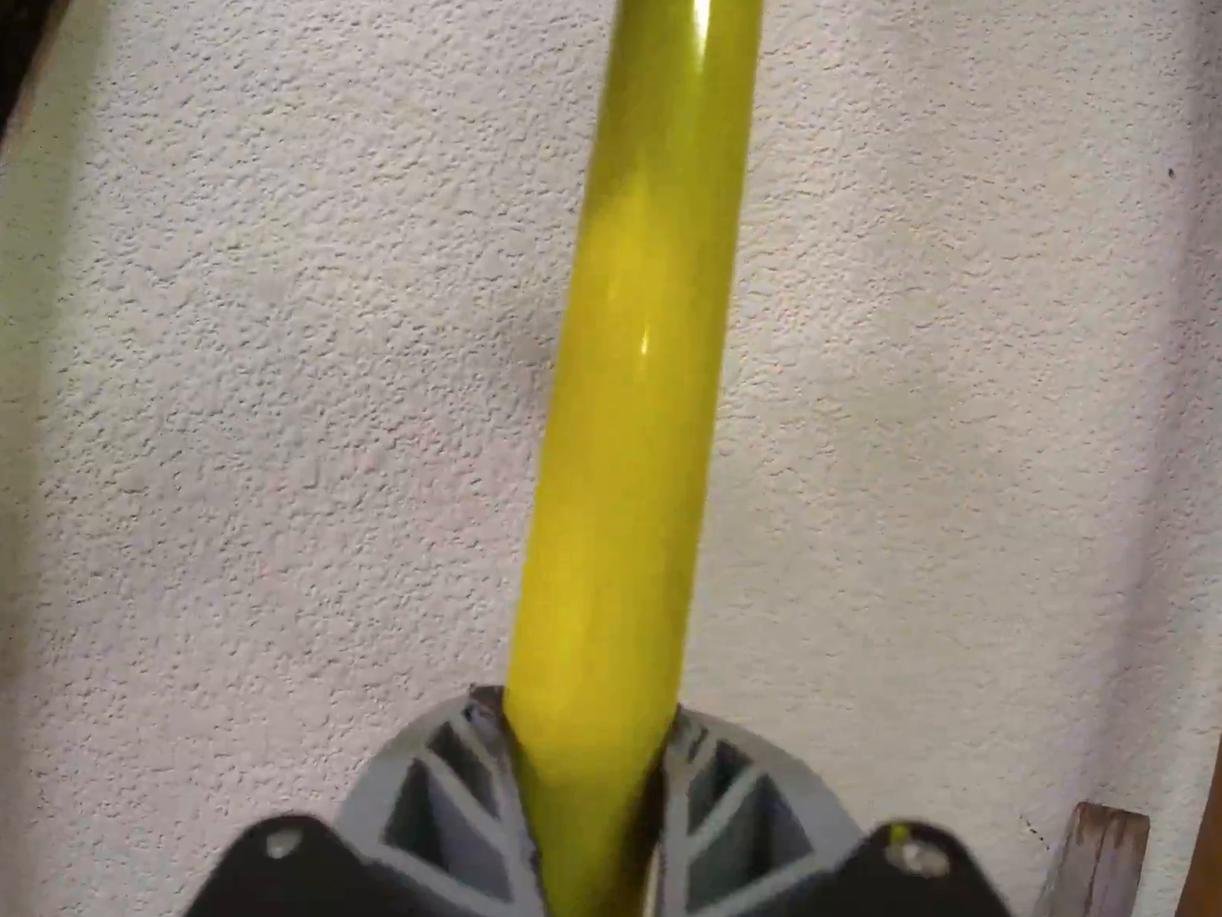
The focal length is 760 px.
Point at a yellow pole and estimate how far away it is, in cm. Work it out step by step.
Location: (597, 648)
Opposite edges: (546, 434), (708, 458)
Apparent size = √((708 - 546)² + (458 - 434)²) = 164 px
True size ≈ 2.4 cm
Distance from the camera = focal length × true size / apparent size = 760 × 2.4 / 164 = 11.1 cm
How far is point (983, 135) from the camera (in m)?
0.233
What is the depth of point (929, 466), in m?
0.234
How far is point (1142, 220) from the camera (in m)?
0.233
